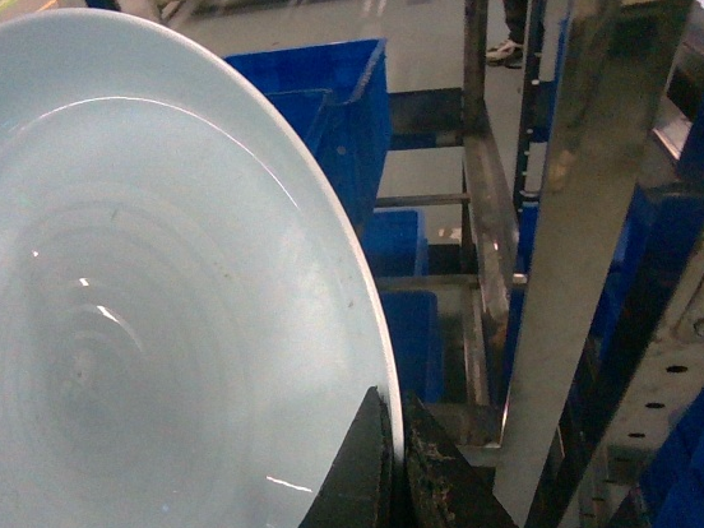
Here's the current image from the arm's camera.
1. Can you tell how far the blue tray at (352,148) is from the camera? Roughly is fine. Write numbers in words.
sixty-six centimetres
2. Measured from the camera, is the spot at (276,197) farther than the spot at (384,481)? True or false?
true
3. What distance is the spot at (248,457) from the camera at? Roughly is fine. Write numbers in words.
twelve centimetres
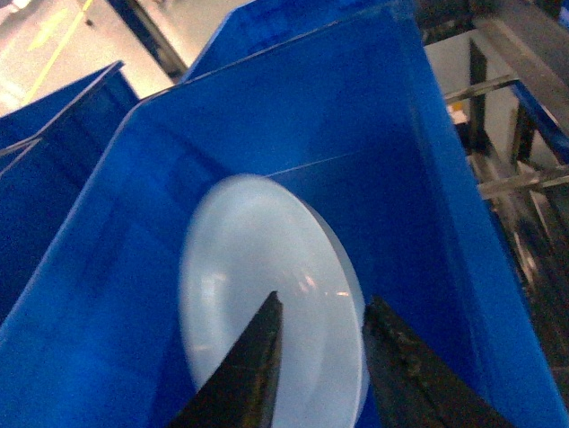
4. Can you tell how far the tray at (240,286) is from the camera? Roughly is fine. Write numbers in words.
twenty-eight centimetres
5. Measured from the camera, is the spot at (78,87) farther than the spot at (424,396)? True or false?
true
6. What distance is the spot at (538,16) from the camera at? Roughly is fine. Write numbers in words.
fifty-four centimetres
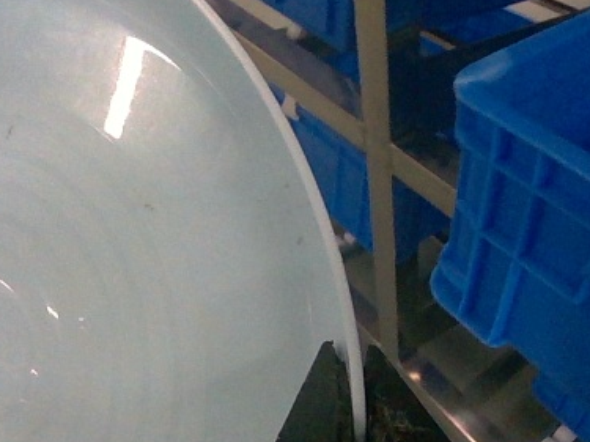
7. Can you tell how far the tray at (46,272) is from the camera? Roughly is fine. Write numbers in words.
thirteen centimetres
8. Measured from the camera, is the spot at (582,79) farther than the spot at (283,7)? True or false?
false
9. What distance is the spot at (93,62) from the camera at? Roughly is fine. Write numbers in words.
twelve centimetres
